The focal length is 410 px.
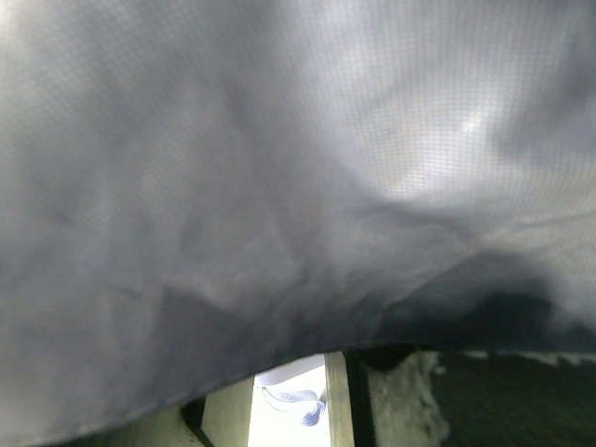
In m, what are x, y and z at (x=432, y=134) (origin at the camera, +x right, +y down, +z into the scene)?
(0.025, -0.017, 0.076)

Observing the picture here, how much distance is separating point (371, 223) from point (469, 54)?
0.04 meters

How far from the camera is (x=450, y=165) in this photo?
7.8 centimetres

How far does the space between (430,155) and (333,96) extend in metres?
0.02

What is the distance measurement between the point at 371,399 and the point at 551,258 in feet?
0.20

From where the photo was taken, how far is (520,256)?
8.6 centimetres

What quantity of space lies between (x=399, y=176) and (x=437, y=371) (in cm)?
5.3

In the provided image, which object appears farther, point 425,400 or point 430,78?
point 430,78

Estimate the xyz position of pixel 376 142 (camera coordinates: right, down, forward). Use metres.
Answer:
(0.015, -0.015, 0.077)

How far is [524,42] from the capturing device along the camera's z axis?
6.8cm

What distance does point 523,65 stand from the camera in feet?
0.23

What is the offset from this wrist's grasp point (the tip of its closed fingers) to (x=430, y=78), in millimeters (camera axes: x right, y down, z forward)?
(25, -44, -78)

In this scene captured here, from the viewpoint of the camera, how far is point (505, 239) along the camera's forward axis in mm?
85

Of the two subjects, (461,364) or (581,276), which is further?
(581,276)

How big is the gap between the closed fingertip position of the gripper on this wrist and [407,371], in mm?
116

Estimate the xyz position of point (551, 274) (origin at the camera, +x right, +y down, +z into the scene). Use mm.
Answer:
(55, 11, 86)

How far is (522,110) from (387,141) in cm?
2.5

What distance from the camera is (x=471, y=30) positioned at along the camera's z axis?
6.8cm

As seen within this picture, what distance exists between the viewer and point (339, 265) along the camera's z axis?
9.0cm

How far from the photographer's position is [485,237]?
0.09 metres

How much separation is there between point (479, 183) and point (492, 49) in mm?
24

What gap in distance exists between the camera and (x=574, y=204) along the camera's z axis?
0.08 m

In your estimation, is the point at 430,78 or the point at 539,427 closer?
the point at 539,427

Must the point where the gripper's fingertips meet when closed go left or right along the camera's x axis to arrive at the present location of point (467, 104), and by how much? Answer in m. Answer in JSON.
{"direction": "right", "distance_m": 0.032}
